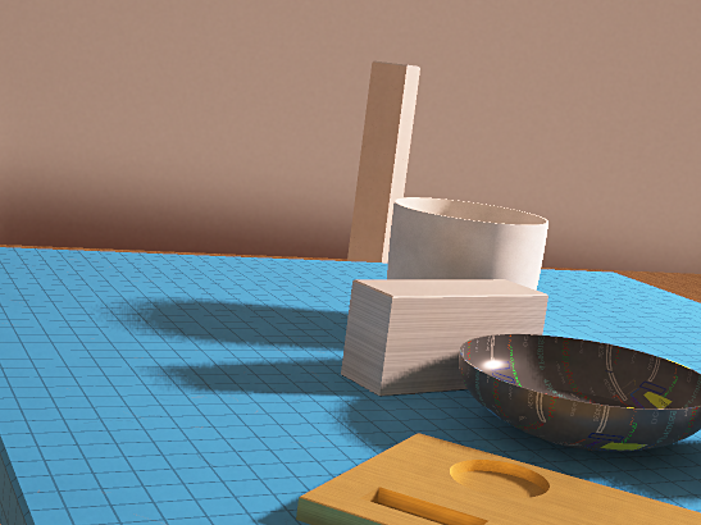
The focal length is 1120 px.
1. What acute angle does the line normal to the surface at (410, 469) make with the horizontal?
90 deg
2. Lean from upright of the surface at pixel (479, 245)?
1 deg
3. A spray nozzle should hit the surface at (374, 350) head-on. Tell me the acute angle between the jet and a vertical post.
90 deg
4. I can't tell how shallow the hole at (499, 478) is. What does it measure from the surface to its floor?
0.6 cm
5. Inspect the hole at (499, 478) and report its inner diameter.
4.6 cm
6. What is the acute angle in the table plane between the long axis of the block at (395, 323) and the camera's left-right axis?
32 deg
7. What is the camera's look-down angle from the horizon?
10 deg
